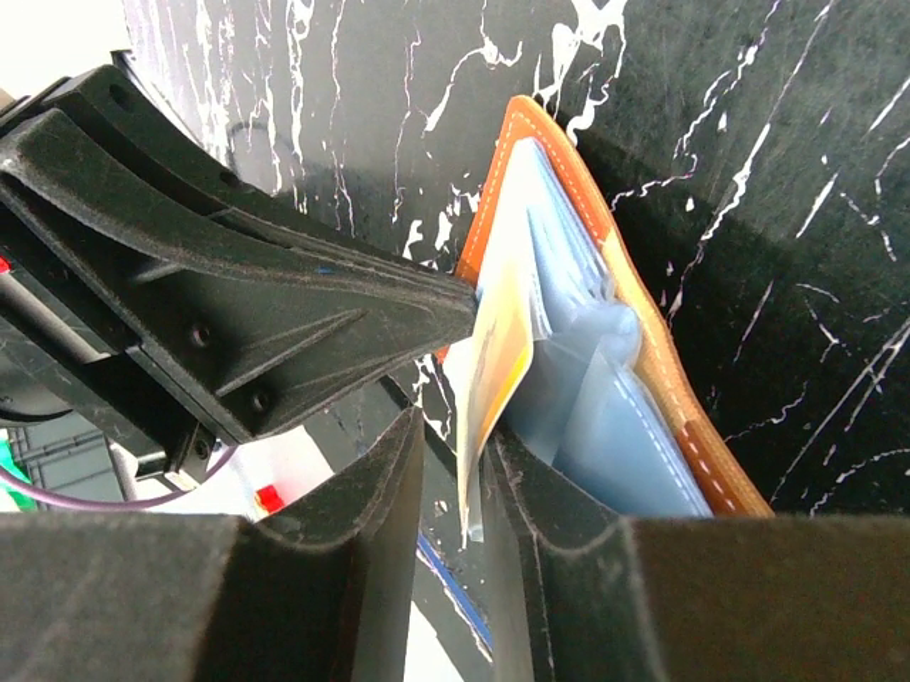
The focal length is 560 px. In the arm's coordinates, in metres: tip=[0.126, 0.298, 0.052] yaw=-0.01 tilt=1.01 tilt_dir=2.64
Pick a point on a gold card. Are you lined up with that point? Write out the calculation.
Gold card: at (505, 341)
Where the gripper would land if it went straight down: (554, 379)
Gap right in the picture ≈ 0.016 m (as if seen from straight overhead; perspective puts the point's pixel left of the landing spot)
Gap up in the picture ≈ 0.028 m
Picture right, in the arm's axes = (cos(yaw), sin(yaw)) = (cos(-0.01), sin(-0.01)) = (1.000, -0.010)
Picture up, in the arm's axes = (-sin(yaw), cos(yaw)) = (0.010, 1.000)
Move = gap right * picture right + gap up * picture up = 0.016 * (1.000, -0.010) + 0.028 * (0.010, 1.000) = (0.016, 0.028) m
Goal = tip + move = (0.126, 0.298) + (0.016, 0.028) = (0.142, 0.326) m
Distance to move = sqrt(0.016^2 + 0.028^2) = 0.032 m
Lined up (within 0.02 m)? 0.032 >= 0.02, so no
